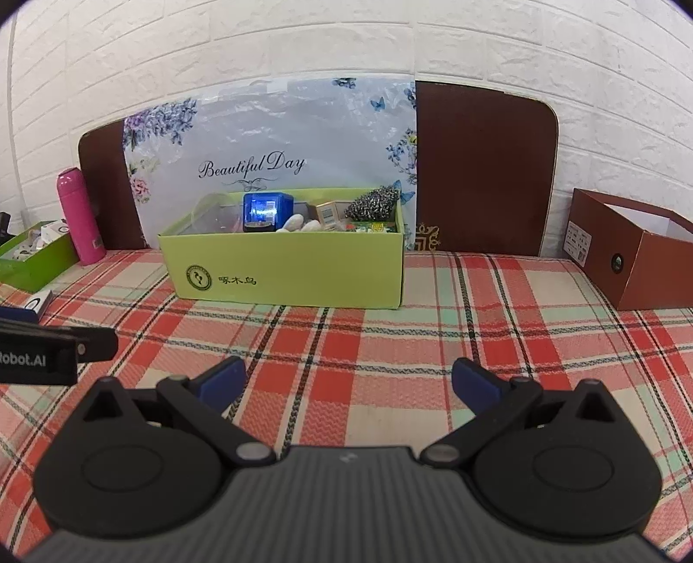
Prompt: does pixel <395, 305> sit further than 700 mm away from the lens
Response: no

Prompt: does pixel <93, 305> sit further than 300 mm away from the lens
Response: yes

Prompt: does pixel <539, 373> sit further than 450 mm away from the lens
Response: no

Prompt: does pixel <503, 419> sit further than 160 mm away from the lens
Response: no

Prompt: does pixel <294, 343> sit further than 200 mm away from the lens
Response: yes

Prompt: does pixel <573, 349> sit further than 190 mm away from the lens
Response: yes

